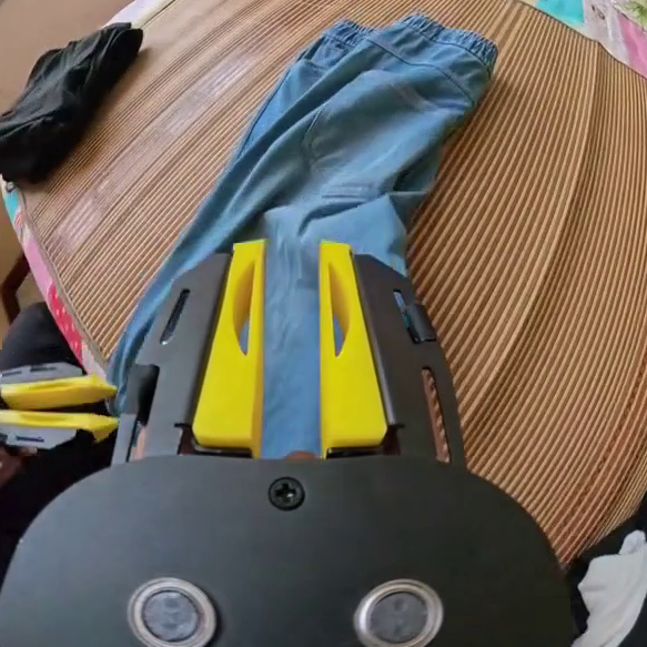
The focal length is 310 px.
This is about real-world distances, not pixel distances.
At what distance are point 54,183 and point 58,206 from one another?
0.196ft

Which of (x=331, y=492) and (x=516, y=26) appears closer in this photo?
(x=331, y=492)

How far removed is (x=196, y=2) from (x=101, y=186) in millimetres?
507

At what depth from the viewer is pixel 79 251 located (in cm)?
31.9

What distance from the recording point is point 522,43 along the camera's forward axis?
11.18 inches

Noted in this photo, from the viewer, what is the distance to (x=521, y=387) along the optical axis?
24.5cm

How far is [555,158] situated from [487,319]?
206 millimetres

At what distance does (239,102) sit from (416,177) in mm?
263

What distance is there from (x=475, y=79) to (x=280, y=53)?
28.2 centimetres

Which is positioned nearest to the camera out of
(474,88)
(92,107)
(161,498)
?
(161,498)

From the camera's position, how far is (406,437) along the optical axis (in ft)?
0.223

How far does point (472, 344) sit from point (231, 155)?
314 mm

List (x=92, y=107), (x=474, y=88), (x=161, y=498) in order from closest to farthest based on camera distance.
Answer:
(x=161, y=498) → (x=474, y=88) → (x=92, y=107)

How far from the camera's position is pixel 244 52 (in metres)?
0.346

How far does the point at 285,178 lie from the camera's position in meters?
0.266

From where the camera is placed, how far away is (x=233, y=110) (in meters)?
0.329

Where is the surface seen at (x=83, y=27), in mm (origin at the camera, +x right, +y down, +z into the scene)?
(-872, -1036, 555)

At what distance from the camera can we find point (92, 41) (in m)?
0.311

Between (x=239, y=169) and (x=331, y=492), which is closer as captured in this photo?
(x=331, y=492)

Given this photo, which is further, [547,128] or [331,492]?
[547,128]

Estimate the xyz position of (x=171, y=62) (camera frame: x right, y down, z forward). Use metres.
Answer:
(-0.258, -0.438, 0.366)

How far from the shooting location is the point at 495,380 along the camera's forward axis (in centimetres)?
24.9

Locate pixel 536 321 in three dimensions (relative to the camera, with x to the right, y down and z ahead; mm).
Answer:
(191, 7, 250)
